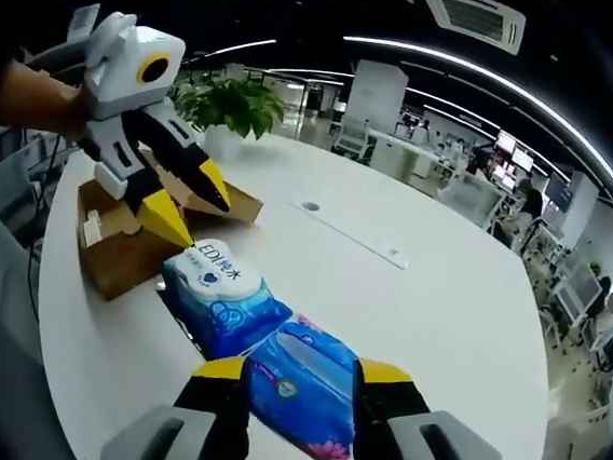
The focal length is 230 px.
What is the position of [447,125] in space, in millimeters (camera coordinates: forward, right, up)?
(5130, 3988, 3090)

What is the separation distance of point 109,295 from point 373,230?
514mm

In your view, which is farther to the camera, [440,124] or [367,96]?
[440,124]

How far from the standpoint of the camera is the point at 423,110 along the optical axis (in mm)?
5288

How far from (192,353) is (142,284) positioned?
0.443 feet

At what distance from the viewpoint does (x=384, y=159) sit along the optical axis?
9.418ft

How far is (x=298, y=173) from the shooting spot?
73.0 cm

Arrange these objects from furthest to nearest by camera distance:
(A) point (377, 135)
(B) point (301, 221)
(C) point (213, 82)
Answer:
1. (A) point (377, 135)
2. (C) point (213, 82)
3. (B) point (301, 221)

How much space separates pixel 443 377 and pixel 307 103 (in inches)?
273.15

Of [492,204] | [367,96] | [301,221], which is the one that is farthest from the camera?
[367,96]

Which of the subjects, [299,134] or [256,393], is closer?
[256,393]

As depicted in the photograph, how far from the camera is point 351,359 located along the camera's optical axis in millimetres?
177

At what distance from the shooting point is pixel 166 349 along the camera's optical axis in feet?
0.63

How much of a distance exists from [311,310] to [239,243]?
0.17 metres

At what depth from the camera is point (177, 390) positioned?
0.16m

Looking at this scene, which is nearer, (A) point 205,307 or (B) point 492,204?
(A) point 205,307

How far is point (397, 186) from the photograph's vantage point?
85.9 centimetres

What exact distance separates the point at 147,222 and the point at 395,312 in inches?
12.83

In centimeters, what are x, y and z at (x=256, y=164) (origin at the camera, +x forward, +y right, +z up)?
(73.2, -16.6, 22.2)

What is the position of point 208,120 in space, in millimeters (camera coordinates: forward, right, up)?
(580, -286, 334)

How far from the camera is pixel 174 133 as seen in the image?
0.16 meters

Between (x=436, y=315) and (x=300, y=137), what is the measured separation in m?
5.51

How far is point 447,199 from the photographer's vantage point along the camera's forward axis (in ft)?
5.21
